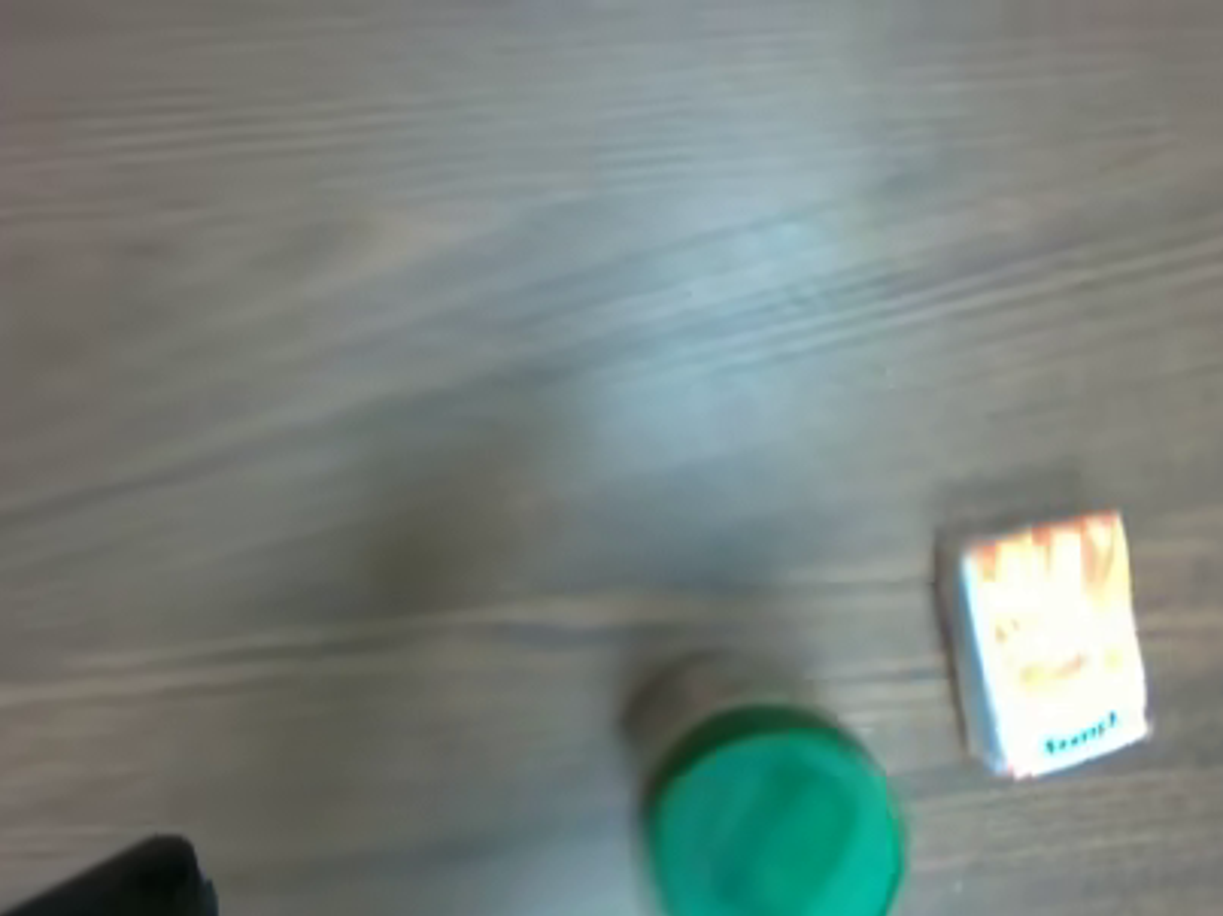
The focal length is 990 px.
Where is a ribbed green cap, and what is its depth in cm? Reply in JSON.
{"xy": [775, 844], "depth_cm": 23.6}
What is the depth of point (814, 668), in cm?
32.0
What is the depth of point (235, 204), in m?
0.285
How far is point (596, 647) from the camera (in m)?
0.312
